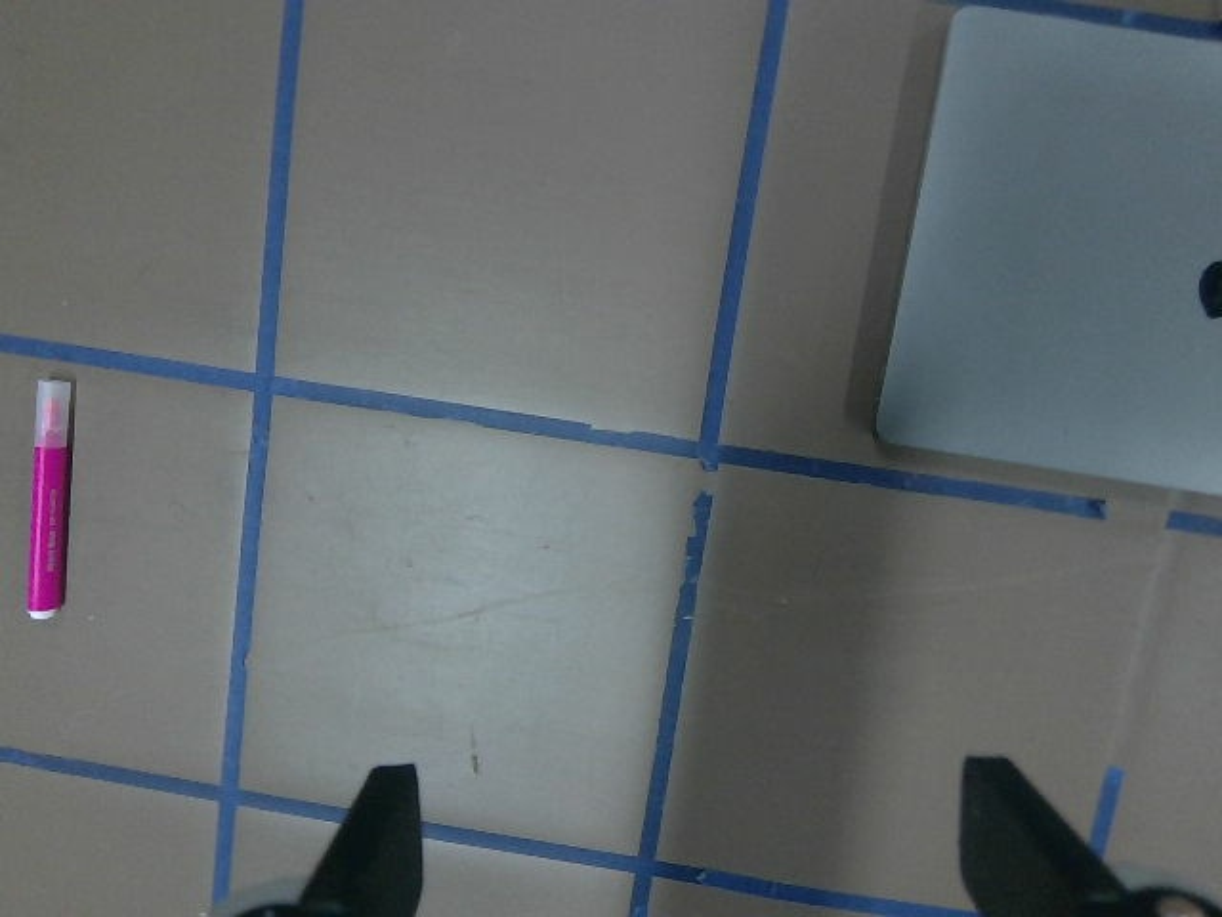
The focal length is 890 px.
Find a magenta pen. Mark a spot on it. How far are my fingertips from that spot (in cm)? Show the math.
Where the fingertips would meet: pixel (684, 779), depth ~ 16.0 cm
Magenta pen: pixel (48, 491), depth ~ 48.5 cm
Ahead = object depth - fingertip depth = 48.5 - 16.0 = 32.5 cm
Right of the fingertips ~ -32.4 cm
Down from the fingertips ~ -4.1 cm
Straight-line distance = sqrt(ahead**2 + right**2 + down**2) = sqrt(32.5**2 + (-32.4)**2 + (-4.1)**2) = 46.1 cm
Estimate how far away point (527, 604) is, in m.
0.487
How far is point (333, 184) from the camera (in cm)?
46.2
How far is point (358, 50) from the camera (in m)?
0.453
